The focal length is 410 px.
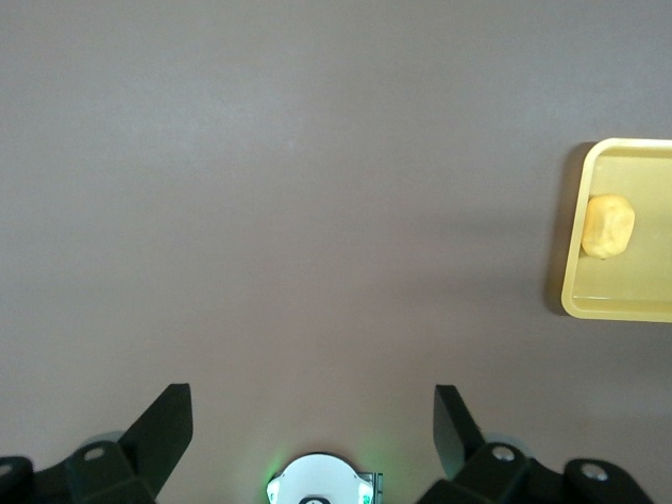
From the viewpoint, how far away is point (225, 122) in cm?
59.3

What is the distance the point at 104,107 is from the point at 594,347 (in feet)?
2.710

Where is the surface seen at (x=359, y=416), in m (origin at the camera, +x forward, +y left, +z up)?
(0.685, -0.040, -0.275)

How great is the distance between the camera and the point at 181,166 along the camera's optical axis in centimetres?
61.1

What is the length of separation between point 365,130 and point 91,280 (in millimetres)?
491

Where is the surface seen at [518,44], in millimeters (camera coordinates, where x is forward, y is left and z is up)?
(550, -245, 279)

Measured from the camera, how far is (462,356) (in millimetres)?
652

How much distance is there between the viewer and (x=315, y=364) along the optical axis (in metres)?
0.669

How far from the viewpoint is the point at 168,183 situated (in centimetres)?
61.8

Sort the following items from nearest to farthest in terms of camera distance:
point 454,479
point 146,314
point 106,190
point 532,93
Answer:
point 454,479, point 532,93, point 106,190, point 146,314

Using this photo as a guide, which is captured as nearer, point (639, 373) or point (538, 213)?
point (538, 213)

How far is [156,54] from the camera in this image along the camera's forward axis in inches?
22.81

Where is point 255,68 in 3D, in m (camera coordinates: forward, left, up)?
(0.575, 0.112, 0.255)

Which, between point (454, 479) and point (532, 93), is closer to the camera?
point (454, 479)

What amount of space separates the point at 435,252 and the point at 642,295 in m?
0.323

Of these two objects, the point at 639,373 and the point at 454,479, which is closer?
the point at 454,479

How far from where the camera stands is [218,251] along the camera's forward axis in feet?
2.088

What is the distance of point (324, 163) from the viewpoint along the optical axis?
599mm

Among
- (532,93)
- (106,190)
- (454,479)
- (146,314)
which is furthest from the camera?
(146,314)

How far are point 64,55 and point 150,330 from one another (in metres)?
0.424

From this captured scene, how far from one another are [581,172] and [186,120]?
0.571 metres

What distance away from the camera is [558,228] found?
602 mm

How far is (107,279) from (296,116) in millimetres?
395
